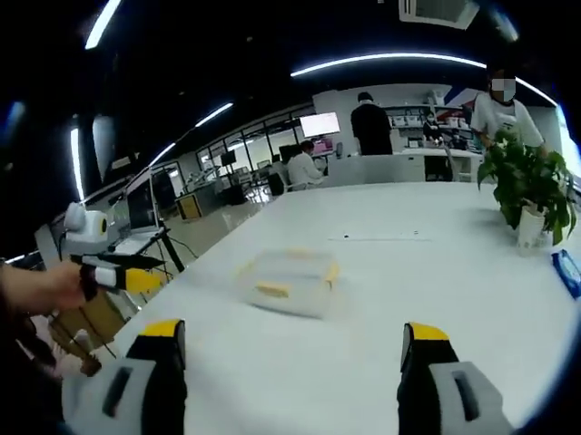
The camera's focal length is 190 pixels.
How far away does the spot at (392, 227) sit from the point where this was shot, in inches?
Approximately 20.3 in.

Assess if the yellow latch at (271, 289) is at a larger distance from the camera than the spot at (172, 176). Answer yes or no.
no

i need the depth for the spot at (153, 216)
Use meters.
About 0.563 m from the camera.

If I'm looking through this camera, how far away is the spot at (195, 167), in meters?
Depth: 5.584 m.

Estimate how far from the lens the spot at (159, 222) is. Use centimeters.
57.8 cm from the camera.

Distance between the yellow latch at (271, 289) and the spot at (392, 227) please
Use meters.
Looks like 0.408 m.

